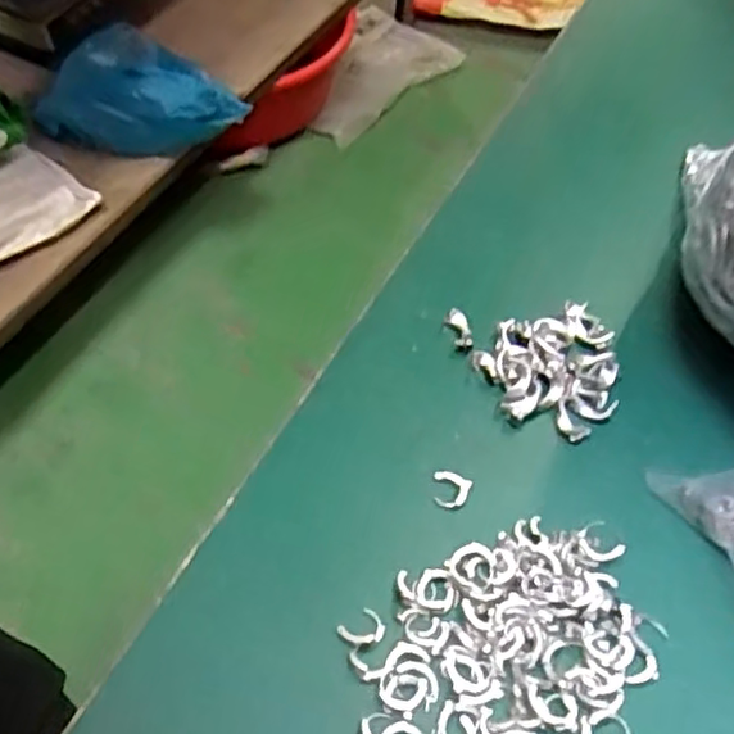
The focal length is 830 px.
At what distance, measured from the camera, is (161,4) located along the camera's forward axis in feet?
4.51

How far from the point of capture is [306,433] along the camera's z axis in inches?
12.23

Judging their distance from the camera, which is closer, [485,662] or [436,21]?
[485,662]

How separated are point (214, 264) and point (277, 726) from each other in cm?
117.4

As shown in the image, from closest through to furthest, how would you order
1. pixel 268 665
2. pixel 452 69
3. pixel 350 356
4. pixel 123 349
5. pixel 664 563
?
pixel 268 665
pixel 664 563
pixel 350 356
pixel 123 349
pixel 452 69

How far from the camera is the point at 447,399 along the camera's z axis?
0.33 metres

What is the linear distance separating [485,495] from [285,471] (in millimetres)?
72

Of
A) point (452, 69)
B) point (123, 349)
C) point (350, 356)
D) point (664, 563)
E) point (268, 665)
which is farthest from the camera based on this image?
point (452, 69)

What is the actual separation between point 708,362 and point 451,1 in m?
1.54

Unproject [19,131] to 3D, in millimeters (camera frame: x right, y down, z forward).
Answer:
(-474, -320, 1118)

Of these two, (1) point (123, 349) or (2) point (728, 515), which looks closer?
(2) point (728, 515)

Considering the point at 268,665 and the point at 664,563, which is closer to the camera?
the point at 268,665

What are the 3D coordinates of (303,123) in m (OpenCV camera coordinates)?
(-0.117, -0.424, 1.512)

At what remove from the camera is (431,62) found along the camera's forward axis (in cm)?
165.1

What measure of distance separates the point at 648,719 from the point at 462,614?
0.06 meters

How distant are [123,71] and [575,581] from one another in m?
1.07

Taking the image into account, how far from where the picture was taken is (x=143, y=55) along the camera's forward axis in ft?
3.81

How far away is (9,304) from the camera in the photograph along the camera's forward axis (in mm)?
1035

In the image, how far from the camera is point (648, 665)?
267mm

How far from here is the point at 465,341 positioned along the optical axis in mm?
342

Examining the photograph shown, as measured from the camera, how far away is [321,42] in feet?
4.73

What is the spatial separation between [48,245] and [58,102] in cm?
25.2

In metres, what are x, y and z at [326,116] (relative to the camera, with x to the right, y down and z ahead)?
(-0.078, -0.442, 1.533)
